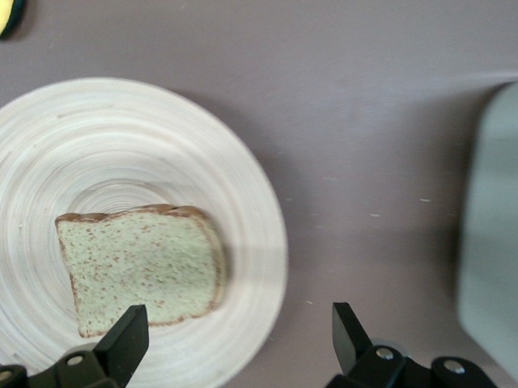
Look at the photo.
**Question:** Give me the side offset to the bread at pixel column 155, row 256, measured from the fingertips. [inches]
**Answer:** Left: 3.3 inches

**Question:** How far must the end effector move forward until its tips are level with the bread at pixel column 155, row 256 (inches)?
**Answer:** ~4.8 inches

